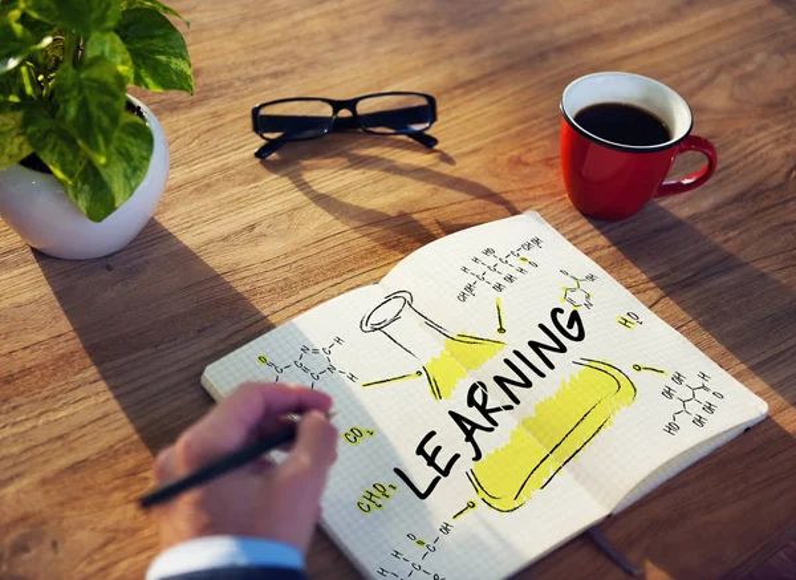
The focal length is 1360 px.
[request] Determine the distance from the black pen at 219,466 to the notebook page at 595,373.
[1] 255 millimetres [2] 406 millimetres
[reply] [1]
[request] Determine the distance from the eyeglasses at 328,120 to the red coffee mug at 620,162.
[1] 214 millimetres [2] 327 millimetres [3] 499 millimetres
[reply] [1]
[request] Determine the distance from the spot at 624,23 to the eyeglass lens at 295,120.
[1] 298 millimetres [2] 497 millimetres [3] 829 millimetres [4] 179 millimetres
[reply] [1]
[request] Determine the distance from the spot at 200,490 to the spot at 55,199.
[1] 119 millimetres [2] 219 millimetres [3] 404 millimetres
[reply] [2]
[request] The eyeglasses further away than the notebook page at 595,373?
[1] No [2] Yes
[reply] [2]
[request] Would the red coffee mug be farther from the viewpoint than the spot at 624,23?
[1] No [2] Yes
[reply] [1]
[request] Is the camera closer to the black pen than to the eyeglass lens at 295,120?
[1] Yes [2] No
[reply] [1]
